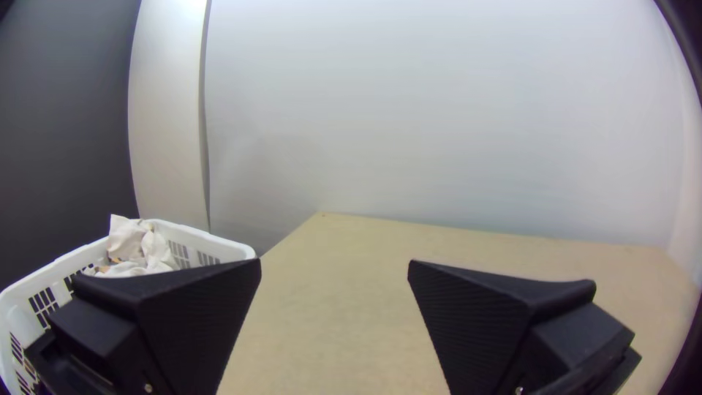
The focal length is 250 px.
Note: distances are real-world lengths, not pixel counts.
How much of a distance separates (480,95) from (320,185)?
435 millimetres

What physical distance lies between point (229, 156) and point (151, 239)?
12.71 inches

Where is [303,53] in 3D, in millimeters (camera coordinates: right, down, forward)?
(-71, -356, 529)

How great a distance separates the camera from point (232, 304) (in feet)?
0.251

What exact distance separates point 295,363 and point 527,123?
2.034 ft

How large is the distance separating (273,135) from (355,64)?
0.270 m

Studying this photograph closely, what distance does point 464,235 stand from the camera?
40.0cm

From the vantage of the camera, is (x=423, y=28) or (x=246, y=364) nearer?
(x=246, y=364)

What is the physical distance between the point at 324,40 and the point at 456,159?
0.409 metres

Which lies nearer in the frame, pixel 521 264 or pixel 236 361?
pixel 236 361

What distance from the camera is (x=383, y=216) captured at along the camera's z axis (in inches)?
23.12

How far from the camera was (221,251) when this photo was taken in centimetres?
45.3

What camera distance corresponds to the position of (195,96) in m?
0.655

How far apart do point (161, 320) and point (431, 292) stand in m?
0.087

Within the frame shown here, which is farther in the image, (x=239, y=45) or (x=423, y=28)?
(x=239, y=45)

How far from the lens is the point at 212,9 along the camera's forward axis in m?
0.539

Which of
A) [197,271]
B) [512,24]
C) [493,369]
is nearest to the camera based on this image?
[493,369]

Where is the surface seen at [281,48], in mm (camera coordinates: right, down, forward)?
(-130, -384, 539)

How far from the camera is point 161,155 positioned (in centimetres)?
78.0

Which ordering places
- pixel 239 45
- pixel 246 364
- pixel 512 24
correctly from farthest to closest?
pixel 239 45 → pixel 512 24 → pixel 246 364

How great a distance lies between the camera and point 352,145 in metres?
0.565

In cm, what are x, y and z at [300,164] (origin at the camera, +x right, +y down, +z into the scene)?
(-8.2, -9.2, 61.6)

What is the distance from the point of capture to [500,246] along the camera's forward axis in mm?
357
